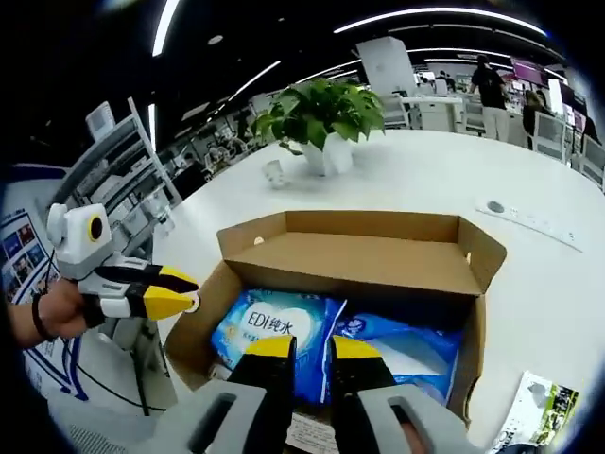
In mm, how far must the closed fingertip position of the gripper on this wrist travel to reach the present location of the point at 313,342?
52

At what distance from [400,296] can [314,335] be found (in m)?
0.084

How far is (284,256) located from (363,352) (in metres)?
0.168

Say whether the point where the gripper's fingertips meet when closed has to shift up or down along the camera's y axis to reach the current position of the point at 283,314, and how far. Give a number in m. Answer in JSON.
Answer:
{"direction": "down", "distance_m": 0.022}

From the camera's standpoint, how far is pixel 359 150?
2.275 ft

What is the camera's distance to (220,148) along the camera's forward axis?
471.0cm

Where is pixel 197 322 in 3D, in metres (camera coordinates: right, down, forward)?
(-0.143, 0.099, 0.207)

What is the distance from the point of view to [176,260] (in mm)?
516

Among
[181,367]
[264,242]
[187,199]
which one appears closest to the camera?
[181,367]

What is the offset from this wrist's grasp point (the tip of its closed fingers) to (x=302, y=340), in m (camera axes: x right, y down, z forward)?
(-0.019, 0.036, 0.043)

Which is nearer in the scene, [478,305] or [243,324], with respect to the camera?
[478,305]

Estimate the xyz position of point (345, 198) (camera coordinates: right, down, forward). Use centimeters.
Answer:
(7.8, -10.4, 44.7)

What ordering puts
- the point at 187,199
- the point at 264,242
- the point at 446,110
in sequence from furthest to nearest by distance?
the point at 446,110 > the point at 187,199 > the point at 264,242

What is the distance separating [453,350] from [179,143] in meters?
6.402

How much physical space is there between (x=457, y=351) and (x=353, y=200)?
36.6 cm

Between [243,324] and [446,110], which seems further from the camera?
[446,110]

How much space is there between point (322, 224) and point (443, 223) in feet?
0.631

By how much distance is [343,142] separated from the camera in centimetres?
52.3

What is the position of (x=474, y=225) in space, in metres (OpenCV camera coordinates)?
(0.174, -0.019, 0.162)

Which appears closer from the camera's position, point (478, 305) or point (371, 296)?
point (478, 305)

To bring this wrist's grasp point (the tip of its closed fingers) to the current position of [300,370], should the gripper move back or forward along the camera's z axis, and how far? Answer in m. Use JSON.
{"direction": "forward", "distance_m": 0.023}

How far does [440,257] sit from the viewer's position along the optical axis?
0.186 metres

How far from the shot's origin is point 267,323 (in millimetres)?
207

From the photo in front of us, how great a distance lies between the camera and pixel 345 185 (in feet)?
1.625

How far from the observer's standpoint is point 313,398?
12.7cm

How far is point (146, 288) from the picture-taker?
5.15 inches

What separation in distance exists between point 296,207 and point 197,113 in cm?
605.5
